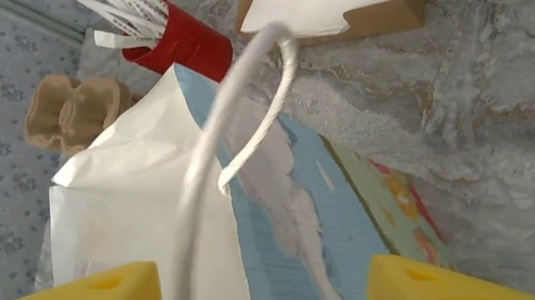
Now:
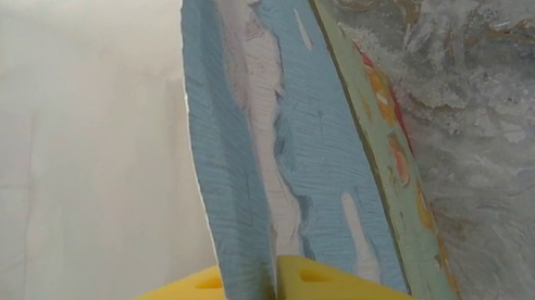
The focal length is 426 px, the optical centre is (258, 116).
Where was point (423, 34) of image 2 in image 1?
[437, 117]
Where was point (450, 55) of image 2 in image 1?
[461, 135]
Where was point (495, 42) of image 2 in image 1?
[497, 123]
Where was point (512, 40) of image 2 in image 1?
[511, 121]
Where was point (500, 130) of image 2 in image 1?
[510, 199]
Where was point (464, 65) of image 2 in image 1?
[474, 143]
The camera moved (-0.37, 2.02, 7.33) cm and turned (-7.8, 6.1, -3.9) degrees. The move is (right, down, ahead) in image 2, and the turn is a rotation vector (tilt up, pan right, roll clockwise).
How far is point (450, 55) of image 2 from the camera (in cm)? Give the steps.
In image 1: (461, 135)
Lens distortion: small
Corrected for the turn = (461, 135) rotated by (7.8, -6.1, 3.9) degrees = (408, 89)
Disparity in x = 408 - 450 = -42 px
Pixels from centre = 408 - 258 = 150 px
Depth = (focal length · move right - pixels from centre · move ahead) / disparity = (426 · (-0.37) - 150 · 7.33) / (-42) = (-157.62 - 1099.5) / (-42) = -1257.12 / (-42) = 29.9 cm
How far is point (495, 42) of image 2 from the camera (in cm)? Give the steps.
In image 1: (497, 123)
Lens distortion: small
Corrected for the turn = (497, 123) rotated by (7.8, -6.1, 3.9) degrees = (442, 80)
Disparity in x = 442 - 495 = -53 px
Pixels from centre = 442 - 258 = 184 px
Depth = (focal length · move right - pixels from centre · move ahead) / disparity = (426 · (-0.37) - 184 · 7.33) / (-53) = (-157.62 - 1348.72) / (-53) = -1506.34 / (-53) = 28.4 cm
